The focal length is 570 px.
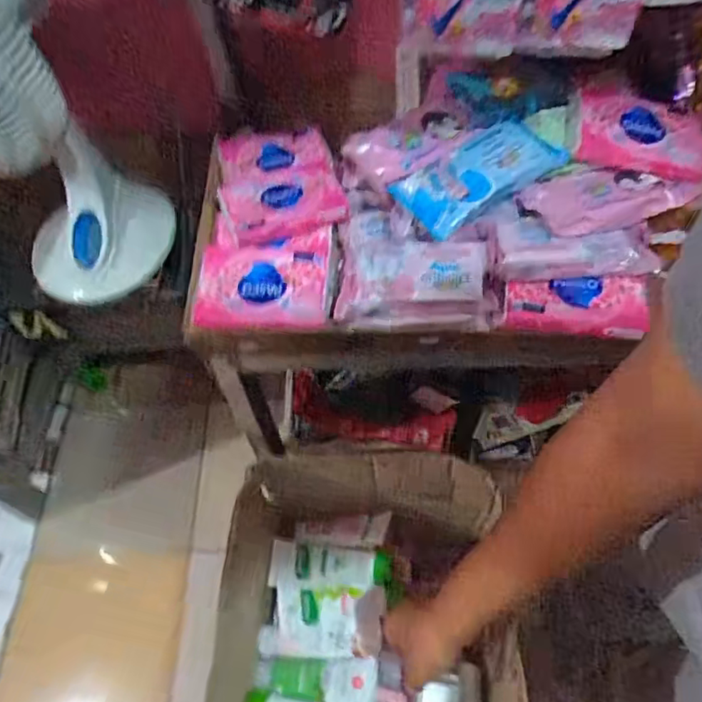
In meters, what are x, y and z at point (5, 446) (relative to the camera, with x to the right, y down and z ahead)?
(-0.860, 0.239, 1.423)

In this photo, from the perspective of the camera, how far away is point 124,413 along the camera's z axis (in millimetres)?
1585

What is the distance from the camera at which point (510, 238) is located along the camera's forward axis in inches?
26.64

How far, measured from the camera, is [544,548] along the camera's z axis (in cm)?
42.5

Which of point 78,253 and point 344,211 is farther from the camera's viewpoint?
point 78,253

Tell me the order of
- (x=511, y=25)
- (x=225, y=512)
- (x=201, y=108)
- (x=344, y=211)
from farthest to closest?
1. (x=225, y=512)
2. (x=201, y=108)
3. (x=344, y=211)
4. (x=511, y=25)

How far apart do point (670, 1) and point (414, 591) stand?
689mm

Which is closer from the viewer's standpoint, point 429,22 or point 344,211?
point 429,22

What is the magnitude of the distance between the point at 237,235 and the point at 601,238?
446 millimetres

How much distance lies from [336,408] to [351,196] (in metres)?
0.434

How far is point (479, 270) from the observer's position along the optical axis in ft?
2.126

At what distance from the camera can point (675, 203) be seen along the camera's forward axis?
0.669 meters

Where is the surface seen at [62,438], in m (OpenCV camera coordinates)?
(-0.759, 0.230, 1.504)

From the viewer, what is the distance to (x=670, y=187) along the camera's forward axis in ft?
2.198

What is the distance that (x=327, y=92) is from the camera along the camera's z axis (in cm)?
85.0

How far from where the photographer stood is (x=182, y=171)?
1.057 meters

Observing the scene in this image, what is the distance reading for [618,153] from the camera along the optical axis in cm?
68.2

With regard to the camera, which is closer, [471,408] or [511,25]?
[511,25]

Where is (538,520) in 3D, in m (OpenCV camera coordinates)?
(0.139, 0.125, 0.423)

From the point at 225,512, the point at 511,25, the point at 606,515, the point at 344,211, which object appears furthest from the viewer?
the point at 225,512

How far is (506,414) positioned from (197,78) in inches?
30.72

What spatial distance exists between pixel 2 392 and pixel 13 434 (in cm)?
11.2

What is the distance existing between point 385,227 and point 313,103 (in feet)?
0.917
